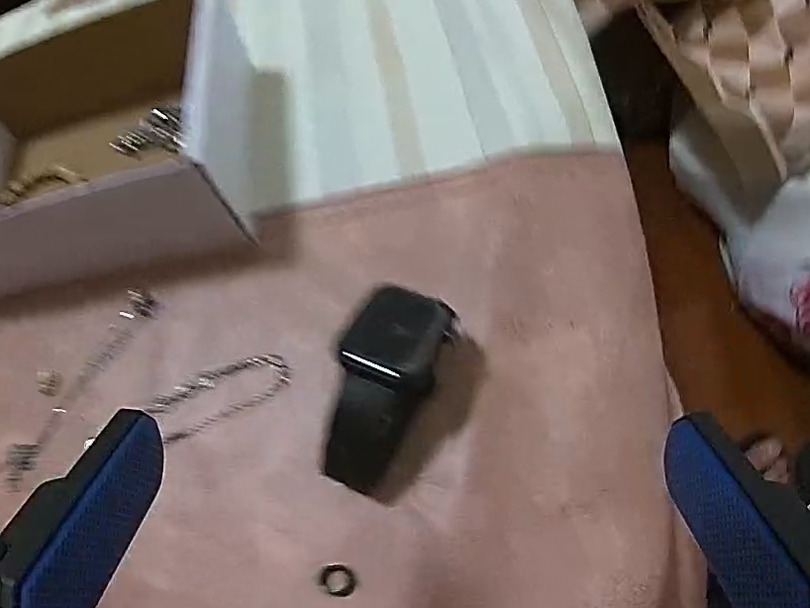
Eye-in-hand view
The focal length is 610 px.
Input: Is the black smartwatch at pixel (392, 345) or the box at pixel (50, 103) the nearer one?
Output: the black smartwatch
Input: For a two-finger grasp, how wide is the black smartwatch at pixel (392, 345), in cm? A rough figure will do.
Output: around 3 cm
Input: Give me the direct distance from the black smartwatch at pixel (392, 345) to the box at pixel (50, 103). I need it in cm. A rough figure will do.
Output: around 27 cm
